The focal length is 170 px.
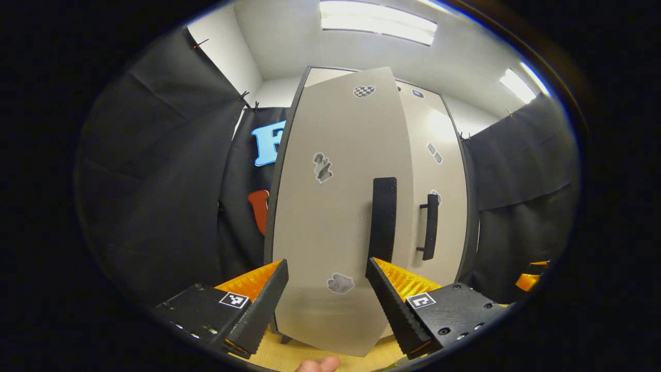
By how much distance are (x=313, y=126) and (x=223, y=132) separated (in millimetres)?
867

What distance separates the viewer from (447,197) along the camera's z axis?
362mm

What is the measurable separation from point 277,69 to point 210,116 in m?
1.506

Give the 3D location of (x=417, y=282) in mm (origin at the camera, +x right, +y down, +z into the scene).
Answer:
(62, 79, 94)

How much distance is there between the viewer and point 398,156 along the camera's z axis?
0.277 m

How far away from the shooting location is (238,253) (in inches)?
33.24

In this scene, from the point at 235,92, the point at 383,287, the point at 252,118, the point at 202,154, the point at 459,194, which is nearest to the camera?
the point at 383,287

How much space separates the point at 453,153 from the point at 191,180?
3.667ft

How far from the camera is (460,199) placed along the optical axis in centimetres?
37.8

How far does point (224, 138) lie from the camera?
0.886m

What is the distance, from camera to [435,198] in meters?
0.278

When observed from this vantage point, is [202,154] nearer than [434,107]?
No

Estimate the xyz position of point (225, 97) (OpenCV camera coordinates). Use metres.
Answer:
(-0.722, -0.696, 0.770)

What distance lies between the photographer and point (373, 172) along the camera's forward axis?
29.3 cm

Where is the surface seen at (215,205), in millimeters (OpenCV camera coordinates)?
(-716, 115, 821)

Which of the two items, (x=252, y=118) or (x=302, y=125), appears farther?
(x=252, y=118)

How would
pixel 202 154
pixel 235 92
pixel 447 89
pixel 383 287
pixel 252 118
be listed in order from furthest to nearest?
1. pixel 447 89
2. pixel 252 118
3. pixel 235 92
4. pixel 202 154
5. pixel 383 287

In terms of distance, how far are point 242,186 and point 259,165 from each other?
180 mm

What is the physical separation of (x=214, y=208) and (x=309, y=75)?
3.042ft

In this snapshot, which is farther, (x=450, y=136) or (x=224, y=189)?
(x=224, y=189)

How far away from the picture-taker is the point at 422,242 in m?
0.304

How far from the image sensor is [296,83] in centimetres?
161.7

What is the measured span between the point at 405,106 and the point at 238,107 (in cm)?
118.6
